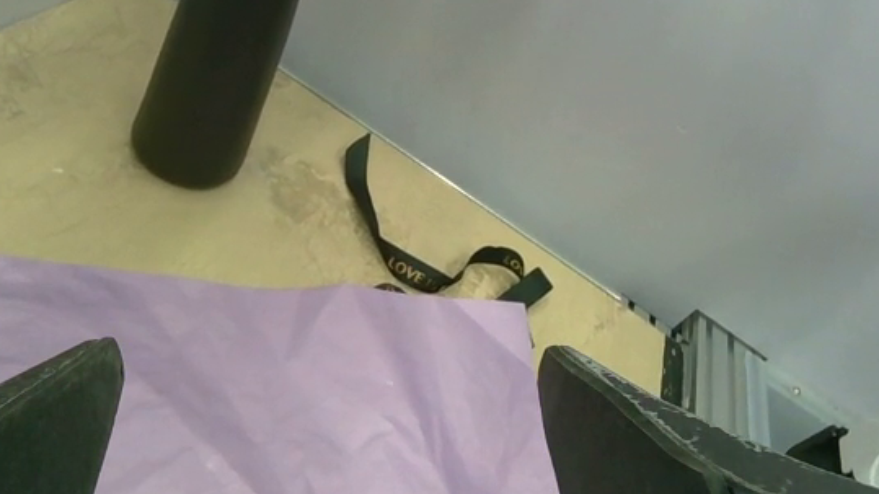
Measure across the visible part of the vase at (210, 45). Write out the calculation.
Physical size ~ 8.3 cm
Opposite edges: (168, 30), (275, 70)
Size in the image = sqrt((275 - 168)**2 + (70 - 30)**2) = 114 px
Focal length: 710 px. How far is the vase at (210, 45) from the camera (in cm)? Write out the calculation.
Depth = focal length * physical size / size in the image = 710 * 8.3 / 114 = 51.7 cm
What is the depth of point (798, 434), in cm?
74.7
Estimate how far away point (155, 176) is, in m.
0.589
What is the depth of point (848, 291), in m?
0.726
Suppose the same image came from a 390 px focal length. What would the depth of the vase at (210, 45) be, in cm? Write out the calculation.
Depth = focal length * physical size / size in the image = 390 * 8.3 / 114 = 28.4 cm
